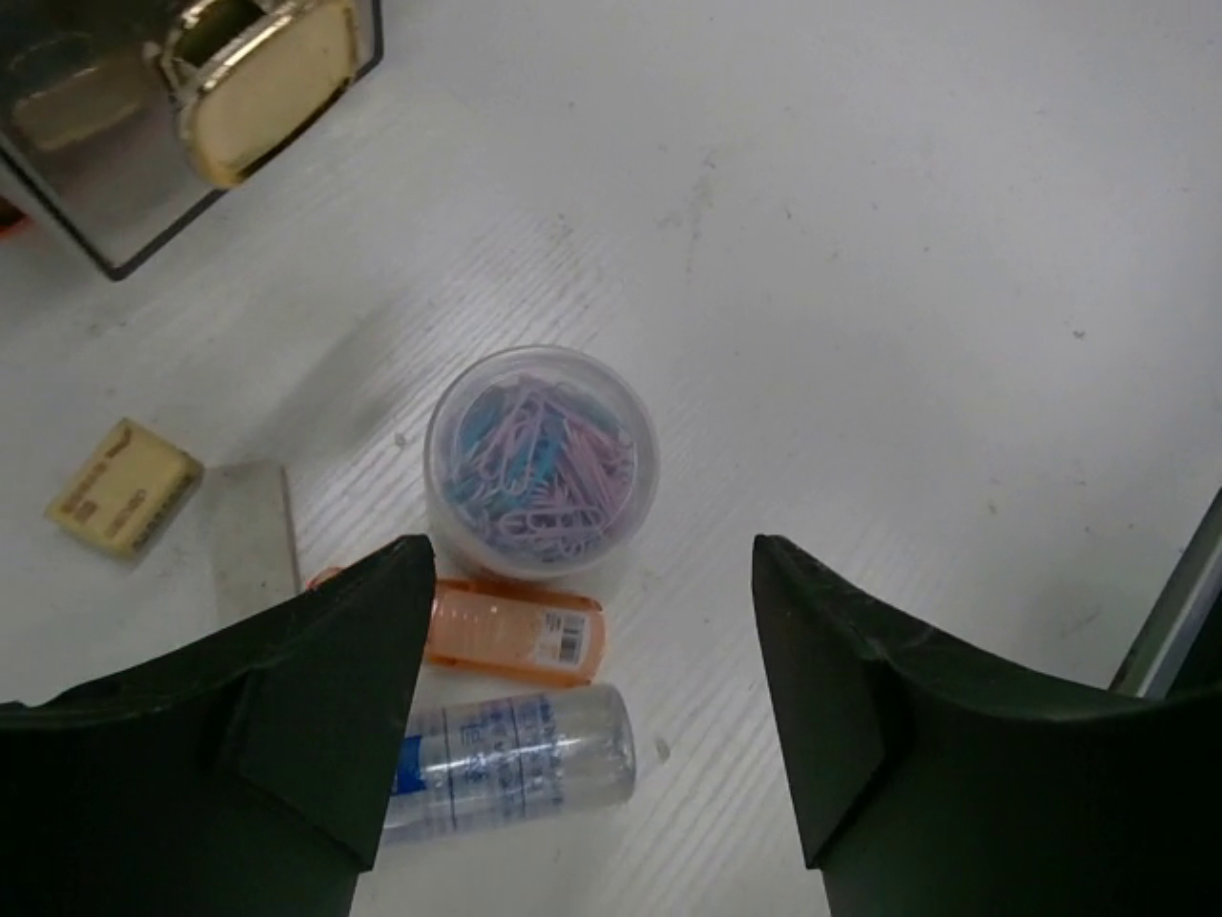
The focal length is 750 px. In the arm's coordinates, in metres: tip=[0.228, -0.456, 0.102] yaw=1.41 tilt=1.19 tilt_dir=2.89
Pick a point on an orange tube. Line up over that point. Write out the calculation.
Orange tube: pixel (512, 631)
Going straight down, the gripper lands at: (557, 577)
Offset right in the image ~ -0.008 m
Offset up in the image ~ -0.011 m
Image right, in the arm's axes = (cos(yaw), sin(yaw)) = (cos(1.41), sin(1.41)) = (0.160, 0.987)
Image up, in the arm's axes = (-sin(yaw), cos(yaw)) = (-0.987, 0.160)
Move = offset right * image right + offset up * image up = -0.008 * (0.160, 0.987) + (-0.011) * (-0.987, 0.160) = (0.010, -0.010) m
New position = tip + move = (0.228, -0.456) + (0.010, -0.010) = (0.238, -0.466) m
Length of the move = sqrt(0.010**2 + (-0.010)**2) = 0.014 m
Lined up before the move (within 0.02 m)? 0.014 < 0.02, so yes
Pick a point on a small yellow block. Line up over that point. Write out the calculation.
Small yellow block: pixel (125, 490)
Going straight down, the gripper lands at: (557, 577)
Offset right in the image ~ -0.113 m
Offset up in the image ~ 0.024 m
Image right, in the arm's axes = (cos(yaw), sin(yaw)) = (cos(1.41), sin(1.41)) = (0.160, 0.987)
Image up, in the arm's axes = (-sin(yaw), cos(yaw)) = (-0.987, 0.160)
Move = offset right * image right + offset up * image up = -0.113 * (0.160, 0.987) + 0.024 * (-0.987, 0.160) = (-0.042, -0.108) m
New position = tip + move = (0.228, -0.456) + (-0.042, -0.108) = (0.186, -0.564) m
Length of the move = sqrt((-0.042)**2 + (-0.108)**2) = 0.116 m
Lined up before the move (within 0.02 m)? 0.116 >= 0.02, so no
